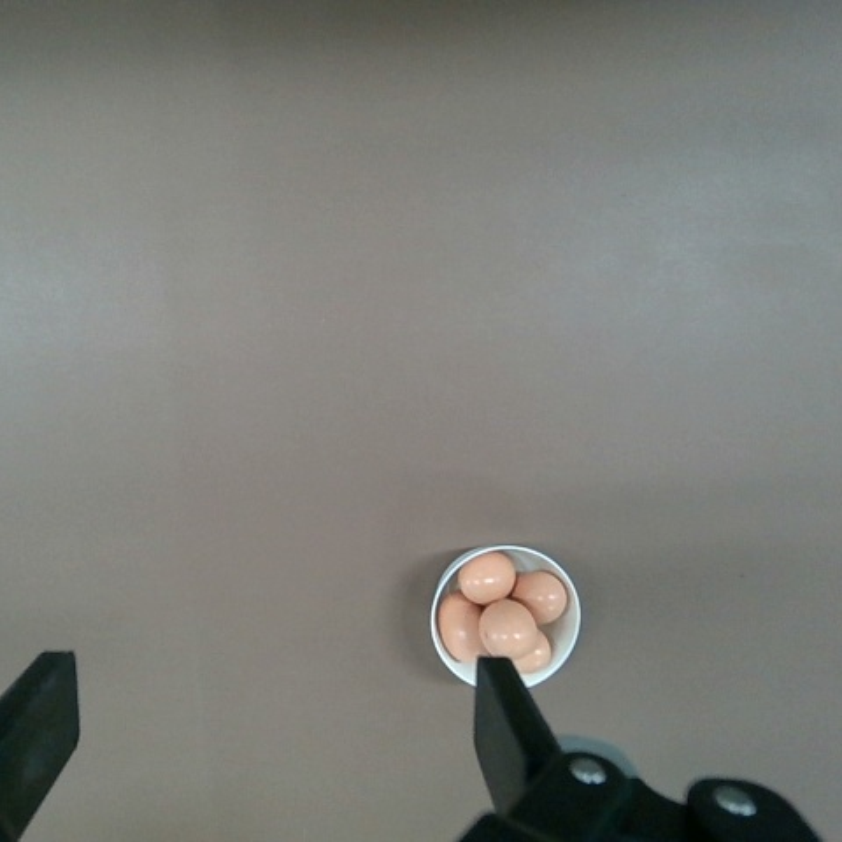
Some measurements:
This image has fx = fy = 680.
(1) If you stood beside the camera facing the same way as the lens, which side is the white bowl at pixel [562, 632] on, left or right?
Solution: Right.
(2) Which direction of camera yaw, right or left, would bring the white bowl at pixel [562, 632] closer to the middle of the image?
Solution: Right.
